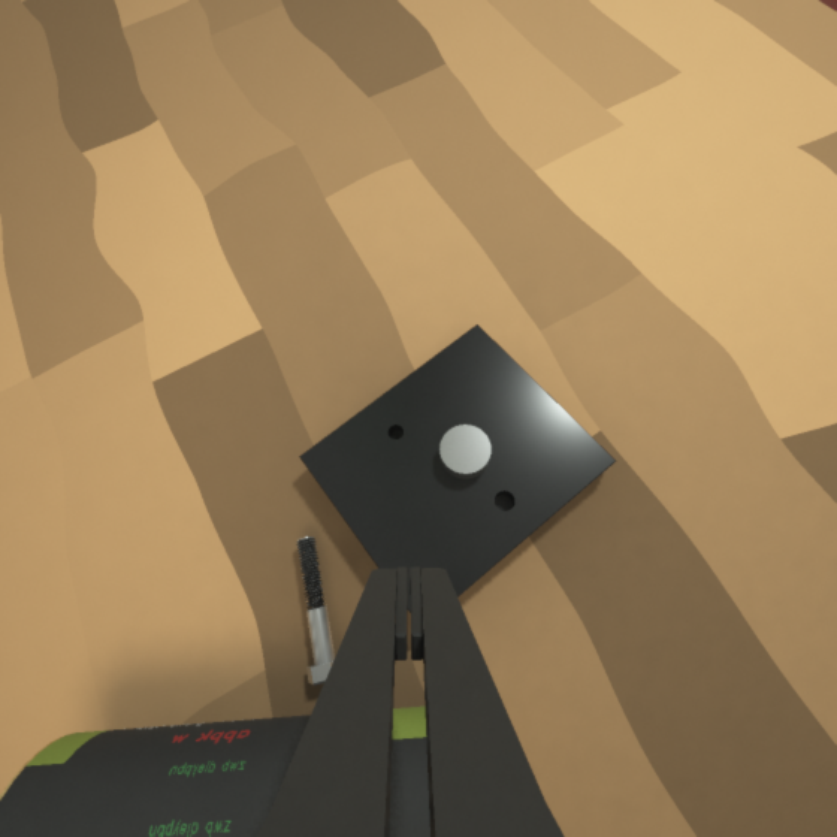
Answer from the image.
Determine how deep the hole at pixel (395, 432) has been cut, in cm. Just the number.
0.7
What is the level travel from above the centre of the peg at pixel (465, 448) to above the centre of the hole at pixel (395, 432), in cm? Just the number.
3.0
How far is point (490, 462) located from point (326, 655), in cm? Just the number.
9.5
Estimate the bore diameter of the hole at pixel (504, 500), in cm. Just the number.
0.8
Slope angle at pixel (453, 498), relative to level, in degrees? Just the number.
0
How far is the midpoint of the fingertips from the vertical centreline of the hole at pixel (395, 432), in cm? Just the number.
6.1
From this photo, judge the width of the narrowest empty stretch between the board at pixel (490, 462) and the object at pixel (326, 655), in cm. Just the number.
1.4
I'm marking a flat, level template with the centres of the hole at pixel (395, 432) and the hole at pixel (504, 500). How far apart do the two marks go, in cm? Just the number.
5.2
